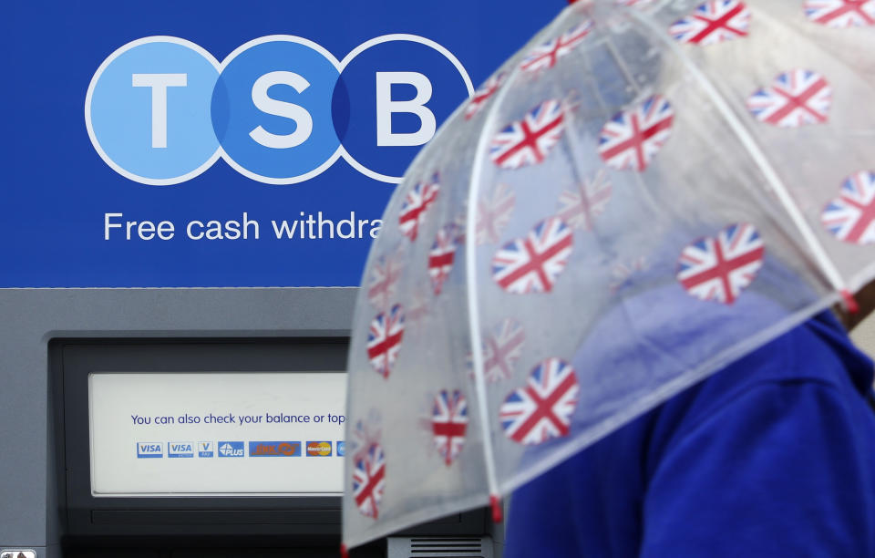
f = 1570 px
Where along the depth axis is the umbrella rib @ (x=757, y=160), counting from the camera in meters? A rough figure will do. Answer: Approx. 1.7 m.
